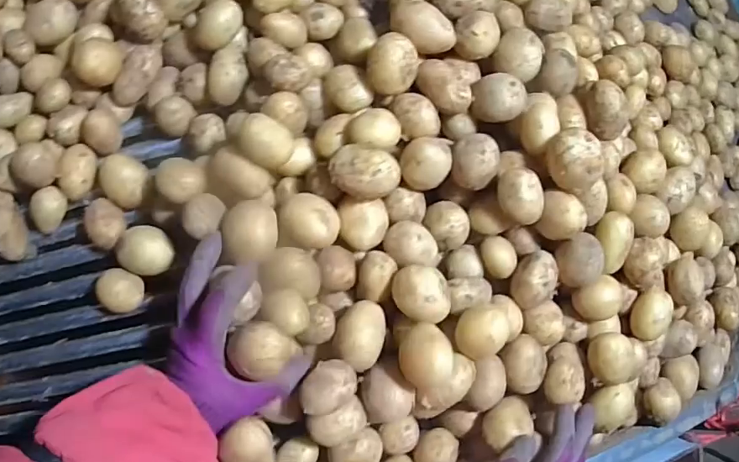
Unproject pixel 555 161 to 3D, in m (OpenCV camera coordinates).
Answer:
(0.154, -0.058, 0.401)

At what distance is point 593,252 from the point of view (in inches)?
16.42

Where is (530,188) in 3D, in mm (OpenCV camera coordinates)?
(131, -36, 405)

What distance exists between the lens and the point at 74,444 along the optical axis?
29.2cm

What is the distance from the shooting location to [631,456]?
18.26 inches

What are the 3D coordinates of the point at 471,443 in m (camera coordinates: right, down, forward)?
(0.102, 0.188, 0.443)

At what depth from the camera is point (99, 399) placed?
33.6 cm

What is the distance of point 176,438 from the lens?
338 millimetres

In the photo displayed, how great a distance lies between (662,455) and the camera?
18.42 inches

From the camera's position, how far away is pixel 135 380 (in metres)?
0.358

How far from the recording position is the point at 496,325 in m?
0.396

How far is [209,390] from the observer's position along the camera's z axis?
1.190ft
